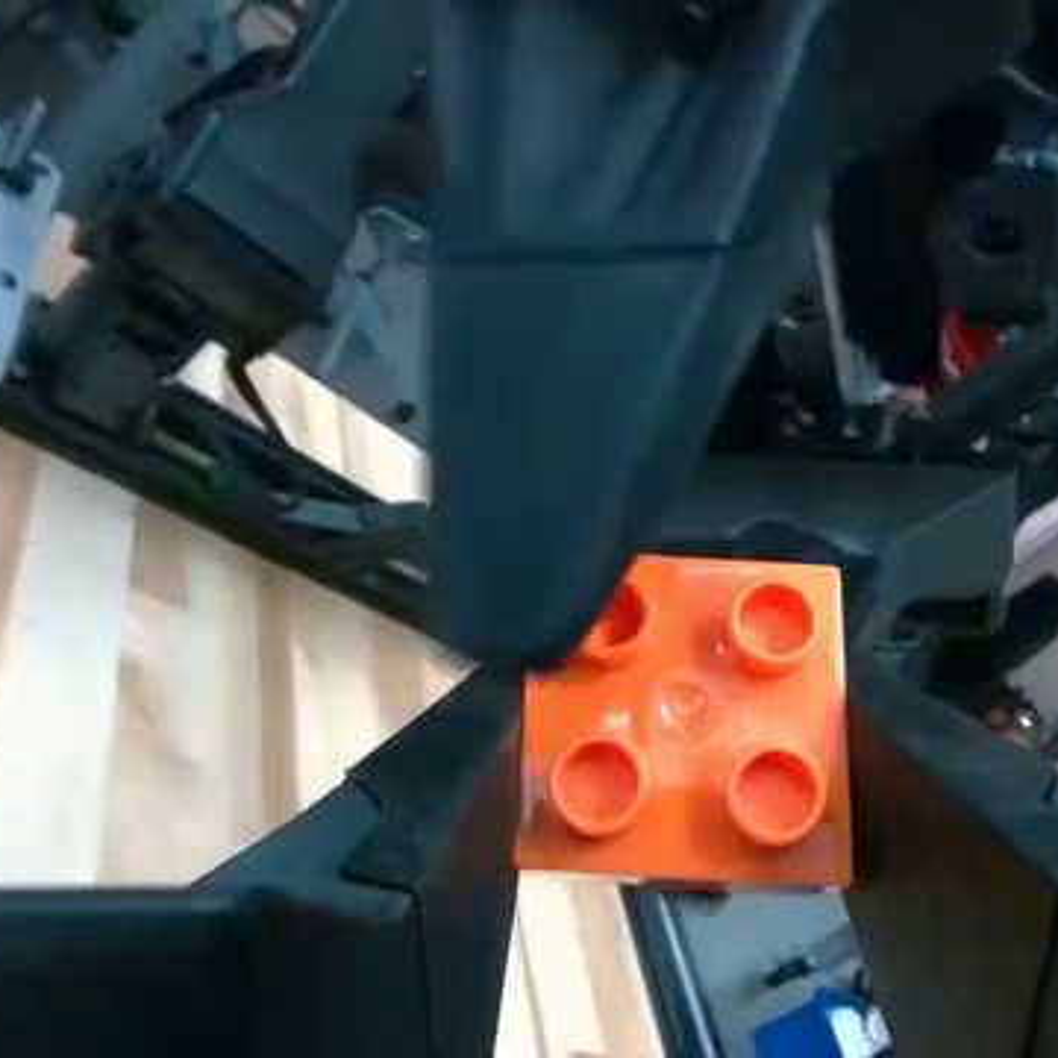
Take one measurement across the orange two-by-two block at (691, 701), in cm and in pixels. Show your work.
True span ≈ 3.0 cm
Edges: (683, 880), (699, 560)
Apparent span = √((699 − 683)² + (880 − 560)²) = 320 px
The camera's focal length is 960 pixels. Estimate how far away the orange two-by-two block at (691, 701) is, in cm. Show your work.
Distance = focal length × true span ÷ apparent span = 960 × 3.0 ÷ 320 = 9.0 cm
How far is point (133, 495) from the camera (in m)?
0.435
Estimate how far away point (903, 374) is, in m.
0.152
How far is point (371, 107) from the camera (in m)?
0.380
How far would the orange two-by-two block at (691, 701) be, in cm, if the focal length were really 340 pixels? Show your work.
Distance = focal length × true span ÷ apparent span = 340 × 3.0 ÷ 320 = 3.2 cm
